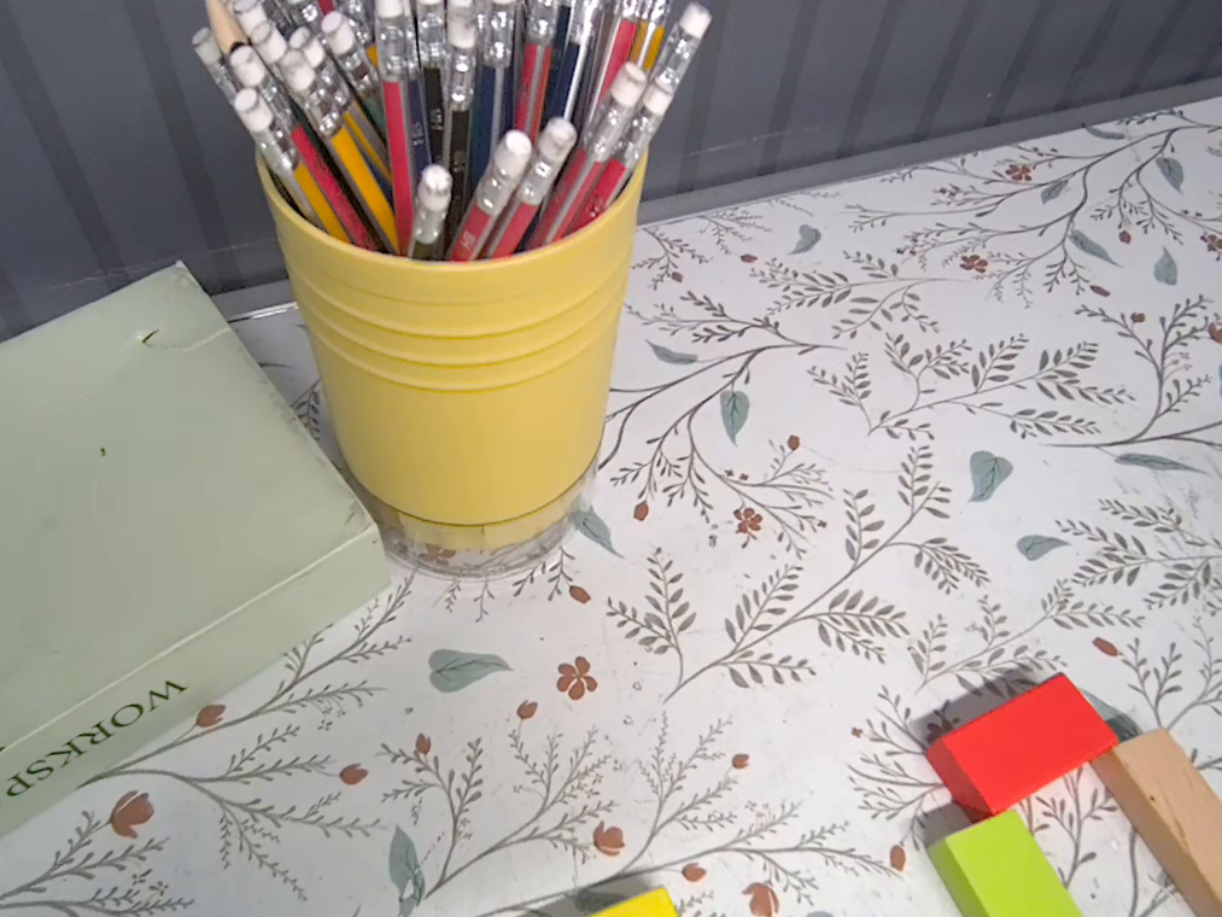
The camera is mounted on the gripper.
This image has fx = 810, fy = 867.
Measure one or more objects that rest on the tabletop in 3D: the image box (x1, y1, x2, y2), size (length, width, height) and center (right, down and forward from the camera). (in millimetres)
red wooden block: [926, 676, 1118, 820]; [62, 29, 15]; [150, 106, 309] mm

